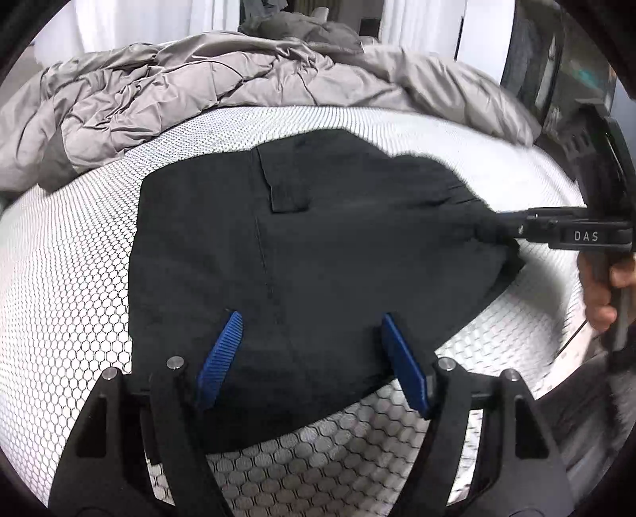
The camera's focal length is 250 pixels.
Now find how far the black pants at [326, 259] is from the rumpled grey duvet at [199, 92]. (Unit: centimetres)
Answer:
About 57.2 cm, straight-line.
What's the camera depth reading for the spot at [473, 397], in centimetres?
Answer:
The camera is 5.7 cm from the spot at [473, 397].
closer one? the black pants at [326, 259] / the rumpled grey duvet at [199, 92]
Answer:
The black pants are nearer the lens.
Tell me the distance from the camera to the spot at [426, 258]. (Unit: centimetres)
Answer:
I'd say 15.8 cm.
The spot at [374, 263] — depth, in centimetres?
Answer:
The spot at [374, 263] sits about 15.5 cm away.
quick check: the spot at [358, 90] or the spot at [388, 241] closer to cam?
Answer:
That would be the spot at [388, 241].
